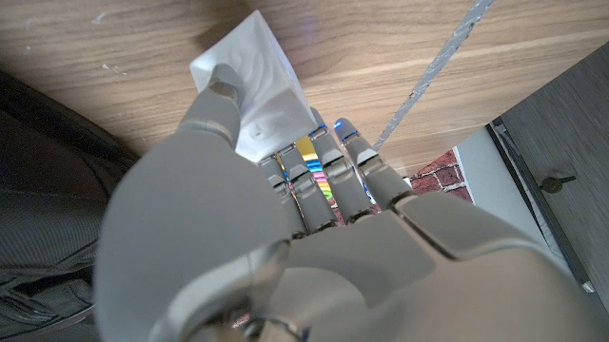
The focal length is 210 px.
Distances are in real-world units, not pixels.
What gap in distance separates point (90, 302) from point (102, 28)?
237mm

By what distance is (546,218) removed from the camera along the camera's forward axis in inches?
50.19

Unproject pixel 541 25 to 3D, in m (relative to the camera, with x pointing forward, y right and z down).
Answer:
(0.198, 0.227, -0.131)

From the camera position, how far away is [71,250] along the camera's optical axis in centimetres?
14.7

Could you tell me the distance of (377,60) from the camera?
0.19 m

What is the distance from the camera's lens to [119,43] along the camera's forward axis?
13.2 centimetres

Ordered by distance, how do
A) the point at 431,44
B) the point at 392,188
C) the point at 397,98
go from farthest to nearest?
the point at 397,98
the point at 431,44
the point at 392,188

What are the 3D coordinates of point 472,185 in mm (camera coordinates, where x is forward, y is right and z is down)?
(1397, 1139, 56)

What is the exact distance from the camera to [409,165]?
0.53 metres

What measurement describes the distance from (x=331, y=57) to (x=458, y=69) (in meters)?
0.15

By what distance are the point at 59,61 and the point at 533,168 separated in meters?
1.96

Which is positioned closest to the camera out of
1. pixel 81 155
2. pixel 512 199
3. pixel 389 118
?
pixel 81 155

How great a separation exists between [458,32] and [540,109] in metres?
1.60

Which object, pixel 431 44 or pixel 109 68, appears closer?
pixel 109 68

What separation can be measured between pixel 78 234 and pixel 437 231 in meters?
0.21

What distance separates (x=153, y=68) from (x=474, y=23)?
0.850 ft

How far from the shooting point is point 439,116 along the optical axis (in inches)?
12.69

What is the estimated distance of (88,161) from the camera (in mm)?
162

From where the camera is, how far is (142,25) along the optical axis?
12.7 cm

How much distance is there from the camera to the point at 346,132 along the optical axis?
0.497 feet

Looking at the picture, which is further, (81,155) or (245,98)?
(81,155)

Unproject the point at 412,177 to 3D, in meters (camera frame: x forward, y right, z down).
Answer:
(0.687, 0.366, 0.002)
